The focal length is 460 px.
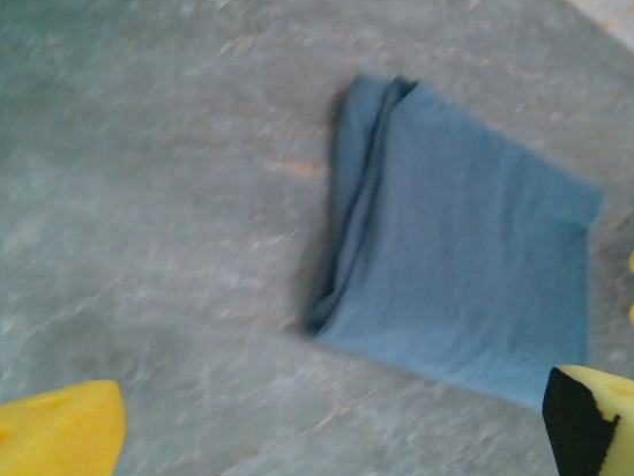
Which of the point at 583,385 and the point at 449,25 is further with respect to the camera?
the point at 449,25

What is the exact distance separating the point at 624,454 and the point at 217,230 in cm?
24.0

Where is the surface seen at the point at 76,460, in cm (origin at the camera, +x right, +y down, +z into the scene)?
(-4.2, 3.9, 8.0)

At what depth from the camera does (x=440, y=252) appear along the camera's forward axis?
0.311m

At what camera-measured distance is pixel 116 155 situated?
0.260 m

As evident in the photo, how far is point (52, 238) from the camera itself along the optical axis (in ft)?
0.791

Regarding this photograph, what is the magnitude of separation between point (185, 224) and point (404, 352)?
0.526 ft

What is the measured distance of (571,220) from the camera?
379 mm

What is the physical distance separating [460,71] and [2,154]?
0.346m

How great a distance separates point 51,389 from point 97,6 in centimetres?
21.7

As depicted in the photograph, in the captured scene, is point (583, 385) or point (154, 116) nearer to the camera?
point (583, 385)

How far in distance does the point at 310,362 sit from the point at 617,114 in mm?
454

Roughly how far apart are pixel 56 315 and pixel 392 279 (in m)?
0.191

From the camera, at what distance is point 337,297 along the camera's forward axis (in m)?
0.277

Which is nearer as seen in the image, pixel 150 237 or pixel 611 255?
pixel 150 237

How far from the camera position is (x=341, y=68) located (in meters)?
0.337

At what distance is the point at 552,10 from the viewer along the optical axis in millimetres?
470

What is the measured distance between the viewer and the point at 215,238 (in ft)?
0.917

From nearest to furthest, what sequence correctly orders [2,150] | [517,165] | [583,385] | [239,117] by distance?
1. [583,385]
2. [2,150]
3. [239,117]
4. [517,165]

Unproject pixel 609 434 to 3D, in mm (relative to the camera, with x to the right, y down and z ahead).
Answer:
(48, 32, 74)

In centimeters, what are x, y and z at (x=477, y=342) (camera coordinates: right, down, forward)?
(10.8, 7.0, 30.6)

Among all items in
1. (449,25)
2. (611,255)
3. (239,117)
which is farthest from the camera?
(611,255)

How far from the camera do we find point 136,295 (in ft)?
0.839
